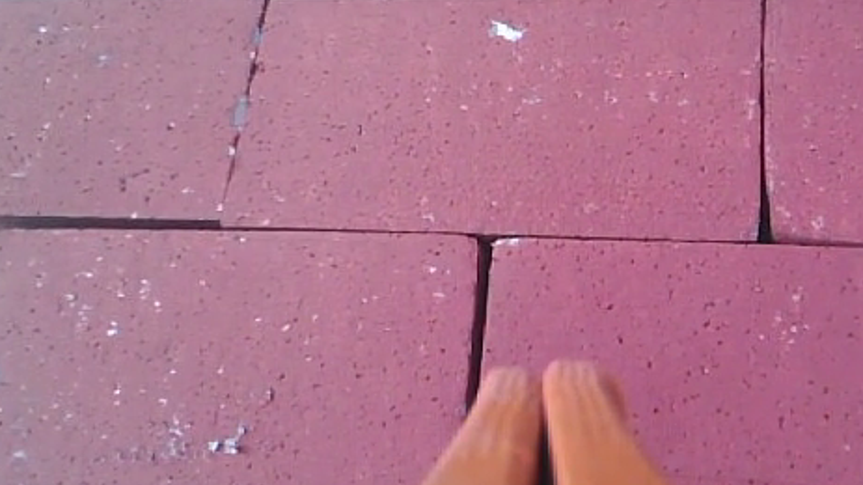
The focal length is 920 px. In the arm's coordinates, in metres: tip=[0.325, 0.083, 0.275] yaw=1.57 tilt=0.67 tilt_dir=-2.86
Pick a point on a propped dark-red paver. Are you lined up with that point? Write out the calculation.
Propped dark-red paver: at (274, 377)
Where the gripper would land if lowered straight down: (671, 454)
Offset right in the image ≈ -0.166 m
Offset up in the image ≈ 0.029 m
Image right, in the arm's axes = (cos(yaw), sin(yaw)) = (cos(1.57), sin(1.57)) = (0.001, 1.000)
Image up, in the arm's axes = (-sin(yaw), cos(yaw)) = (-1.000, 0.001)
Move = offset right × image right + offset up × image up = -0.166 × (0.001, 1.000) + 0.029 × (-1.000, 0.001) = (-0.029, -0.166) m
New position = tip + move = (0.325, 0.083) + (-0.029, -0.166) = (0.296, -0.083) m
Length of the move = √((-0.029)² + (-0.166)²) = 0.169 m
Lined up (within 0.02 m)? 0.169 ≥ 0.02, so no
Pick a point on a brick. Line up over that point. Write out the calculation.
Brick: at (858, 407)
Where the gripper would land if lowered straight down: (671, 454)
Offset right in the image ≈ 0.069 m
Offset up in the image ≈ 0.018 m
Image right, in the arm's axes = (cos(yaw), sin(yaw)) = (cos(1.57), sin(1.57)) = (0.001, 1.000)
Image up, in the arm's axes = (-sin(yaw), cos(yaw)) = (-1.000, 0.001)
Move = offset right × image right + offset up × image up = 0.069 × (0.001, 1.000) + 0.018 × (-1.000, 0.001) = (-0.018, 0.069) m
New position = tip + move = (0.325, 0.083) + (-0.018, 0.069) = (0.307, 0.152) m
Length of the move = √((-0.018)² + 0.069²) = 0.071 m
Lined up to begin with (within 0.02 m)? 0.071 ≥ 0.02, so no
